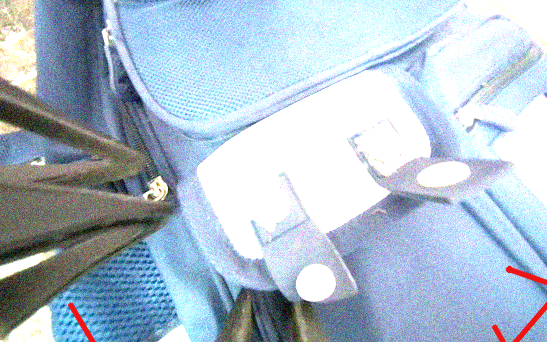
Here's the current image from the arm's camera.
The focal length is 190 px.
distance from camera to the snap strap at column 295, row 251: 7.5 cm.
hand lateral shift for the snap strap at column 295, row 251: Right 1.0 cm.
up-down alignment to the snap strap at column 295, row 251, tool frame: Up 2.8 cm.
